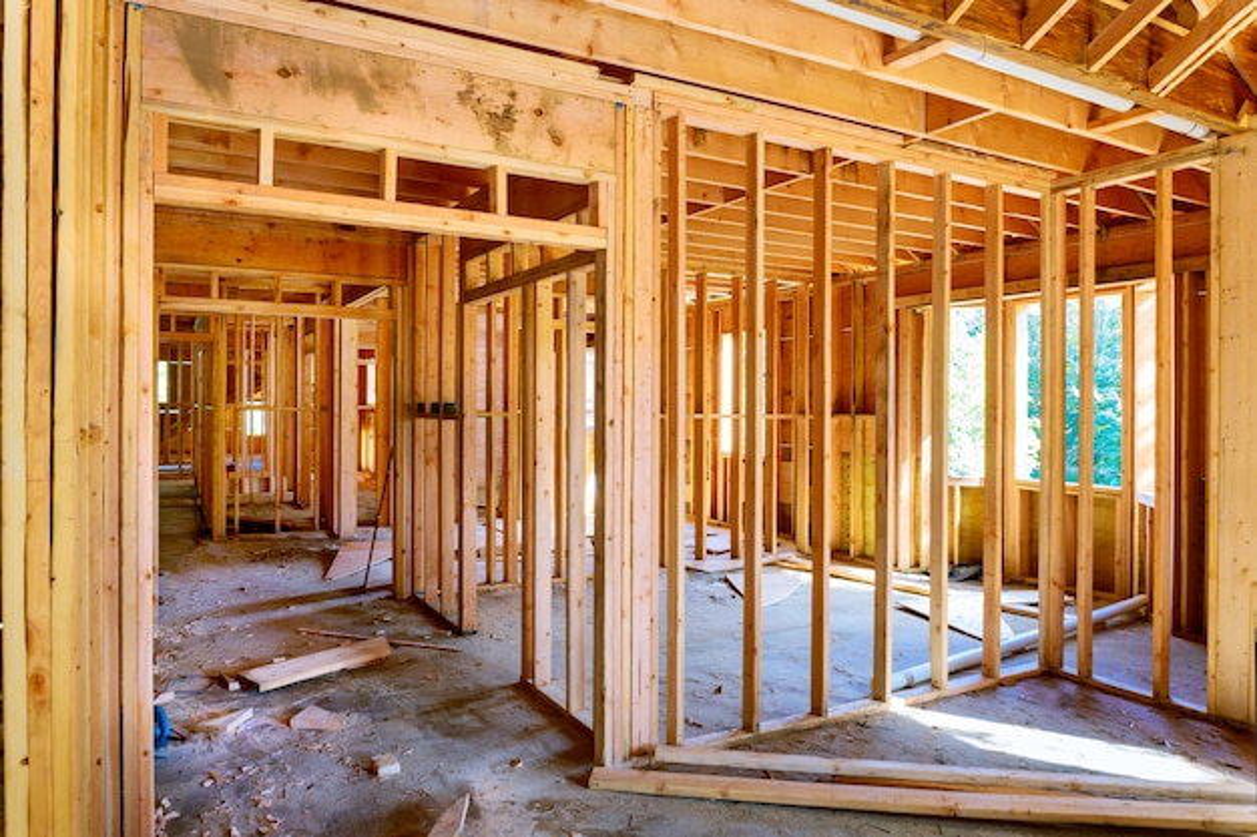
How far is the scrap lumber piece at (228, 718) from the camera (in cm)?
372.7
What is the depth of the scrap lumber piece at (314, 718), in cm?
379.7
